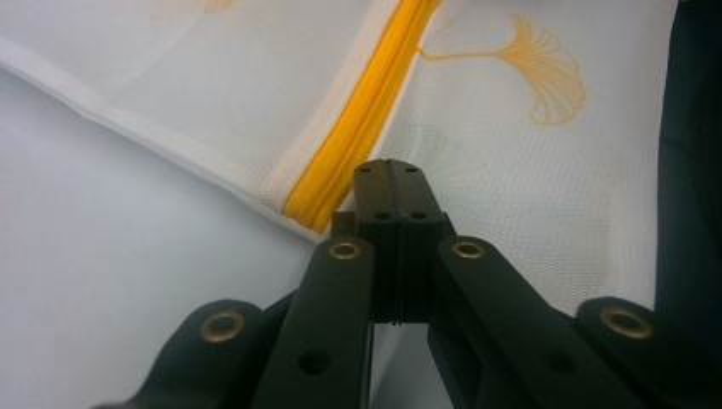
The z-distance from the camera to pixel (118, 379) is 9.0 centimeters.
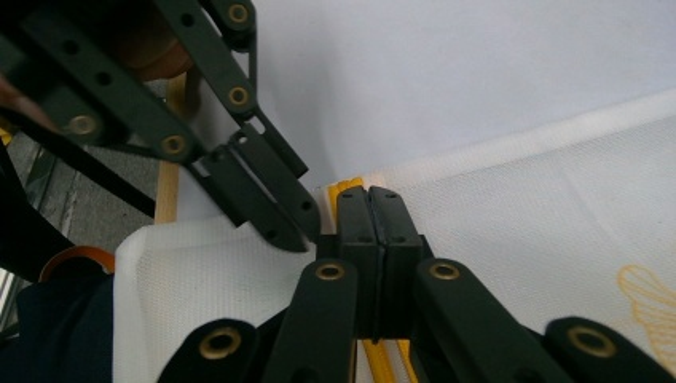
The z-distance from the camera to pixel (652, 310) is 10.0 centimeters.
